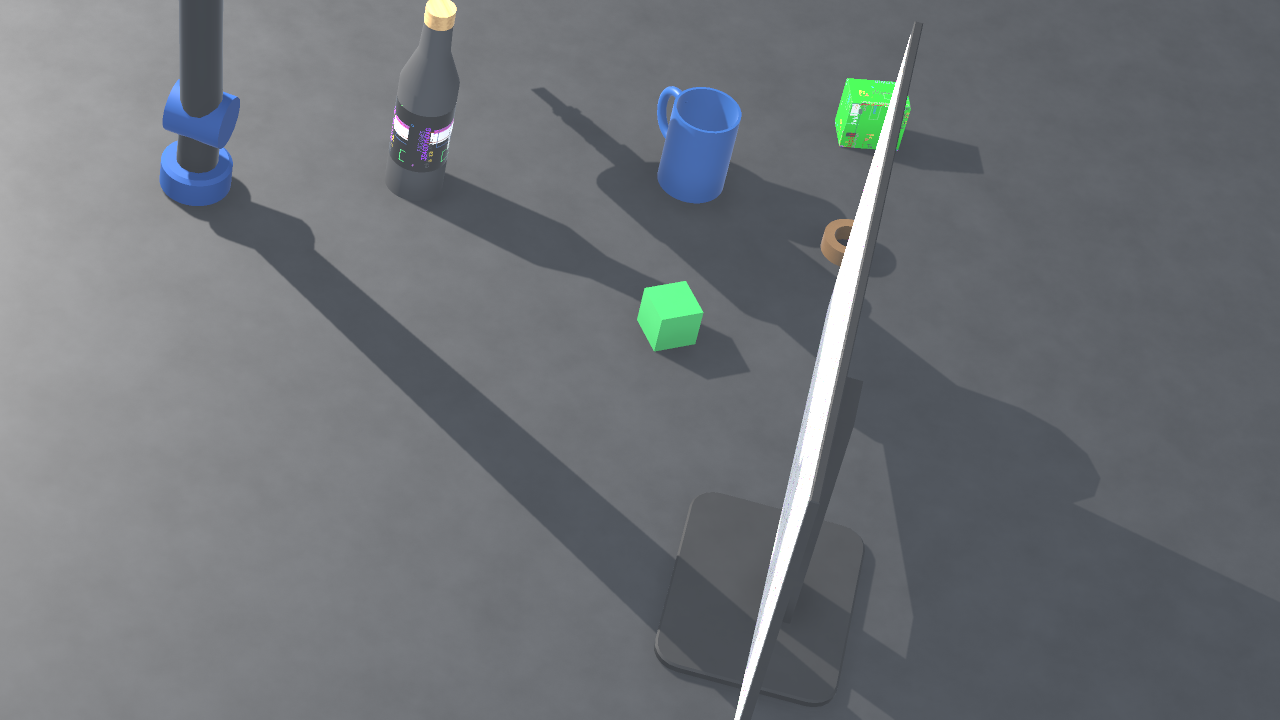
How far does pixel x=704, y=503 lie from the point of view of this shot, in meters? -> 2.90 m
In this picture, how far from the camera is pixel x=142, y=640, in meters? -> 2.69 m
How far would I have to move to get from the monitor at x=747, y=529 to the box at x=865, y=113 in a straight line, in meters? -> 0.59 m
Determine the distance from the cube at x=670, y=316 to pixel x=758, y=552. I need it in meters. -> 0.28 m
